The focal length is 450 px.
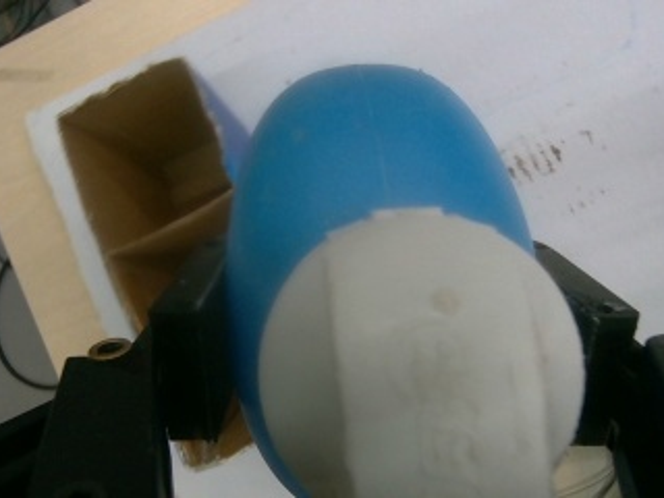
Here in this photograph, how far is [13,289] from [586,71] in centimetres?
141.6

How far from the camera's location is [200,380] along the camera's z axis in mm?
77

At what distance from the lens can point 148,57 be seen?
464mm

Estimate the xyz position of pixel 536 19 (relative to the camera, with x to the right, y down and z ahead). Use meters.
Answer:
(0.194, -0.218, 0.428)

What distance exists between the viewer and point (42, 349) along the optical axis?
1231mm

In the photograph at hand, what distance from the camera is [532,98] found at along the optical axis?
0.428 m

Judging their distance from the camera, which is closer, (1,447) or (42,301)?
(1,447)

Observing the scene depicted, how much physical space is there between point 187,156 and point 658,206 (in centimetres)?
45.2

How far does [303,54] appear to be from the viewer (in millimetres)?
447

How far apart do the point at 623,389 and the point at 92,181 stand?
327 millimetres

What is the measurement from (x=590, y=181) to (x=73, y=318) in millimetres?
547

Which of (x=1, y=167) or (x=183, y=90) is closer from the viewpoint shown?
(x=183, y=90)

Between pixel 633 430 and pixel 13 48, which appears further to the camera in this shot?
pixel 13 48

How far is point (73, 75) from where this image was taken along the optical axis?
1.597 feet

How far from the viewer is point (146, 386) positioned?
6.5 cm

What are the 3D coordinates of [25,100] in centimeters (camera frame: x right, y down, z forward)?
(-34.0, -16.5, 49.2)

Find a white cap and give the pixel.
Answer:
(420, 351)

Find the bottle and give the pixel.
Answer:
(368,156)

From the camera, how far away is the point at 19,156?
0.493 metres

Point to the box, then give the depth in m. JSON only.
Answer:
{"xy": [144, 196], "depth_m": 0.385}
